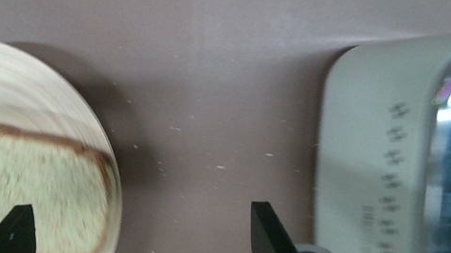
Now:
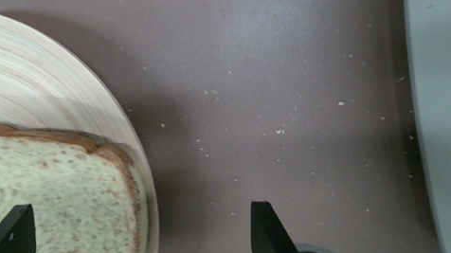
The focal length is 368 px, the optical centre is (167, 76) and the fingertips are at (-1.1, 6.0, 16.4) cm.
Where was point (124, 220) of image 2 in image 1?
[99, 204]
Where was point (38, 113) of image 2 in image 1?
[36, 120]
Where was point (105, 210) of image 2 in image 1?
[86, 196]
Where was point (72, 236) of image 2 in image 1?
[60, 212]
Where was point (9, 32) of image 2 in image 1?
[22, 62]
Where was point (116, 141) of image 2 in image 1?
[94, 147]
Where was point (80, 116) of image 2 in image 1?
[68, 126]
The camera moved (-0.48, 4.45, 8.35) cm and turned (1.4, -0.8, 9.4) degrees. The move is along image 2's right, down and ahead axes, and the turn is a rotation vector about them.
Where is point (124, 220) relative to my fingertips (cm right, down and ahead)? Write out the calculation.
In image 1: (99, 204)
Lens distortion: small
Corrected for the turn = (99, 204) rotated by (-1.4, 0.8, -9.4) degrees = (126, 223)
Disparity in y = 223 - 220 = 3 px, too small to triangulate
Estimated depth ≈ 23.1 cm
Right of the camera = (x - centre x) * depth / focal length = (124 - 167) * 23.1 / 368 = -2.7 cm
Down from the camera = (y - centre y) * depth / focal length = (220 - 76) * 23.1 / 368 = 9.0 cm
From the fingertips = (right, down, depth) - fingertips = (-2.7, 9.0, 23.1) - (-1.1, 6.0, 16.4) = (-1.6, 3.0, 6.7) cm
If I closed now, would that point be between the fingertips? no
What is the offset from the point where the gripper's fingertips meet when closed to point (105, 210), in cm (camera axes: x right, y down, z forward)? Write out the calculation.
In image 1: (86, 196)
Lens distortion: small
Corrected for the turn = (86, 196) rotated by (-1.4, 0.8, -9.4) degrees = (112, 217)
Disparity in x = 112 - 105 = 7 px, too small to triangulate
Estimated depth ≈ 23.3 cm
Right of the camera = (x - centre x) * depth / focal length = (105 - 167) * 23.3 / 368 = -3.9 cm
Down from the camera = (y - centre y) * depth / focal length = (210 - 76) * 23.3 / 368 = 8.5 cm
From the fingertips = (right, down, depth) - fingertips = (-3.9, 8.5, 23.3) - (-1.1, 6.0, 16.4) = (-2.8, 2.5, 6.9) cm
If I closed now, would that point be between the fingertips? no
